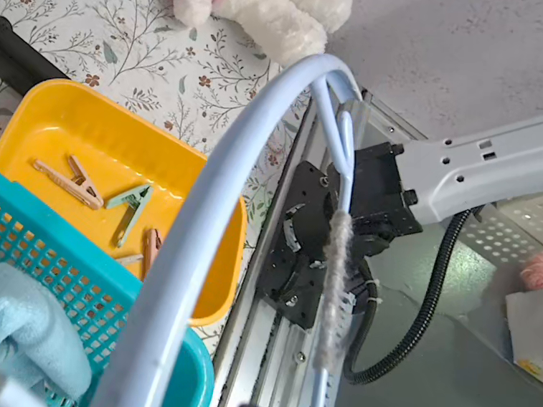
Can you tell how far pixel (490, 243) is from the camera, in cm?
Around 82.9 centimetres.
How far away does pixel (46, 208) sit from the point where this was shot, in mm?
Around 311 millimetres.
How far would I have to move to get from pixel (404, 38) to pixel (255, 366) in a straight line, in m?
Around 0.485 metres.
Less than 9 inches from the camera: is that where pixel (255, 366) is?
No.
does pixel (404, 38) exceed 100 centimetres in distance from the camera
No.
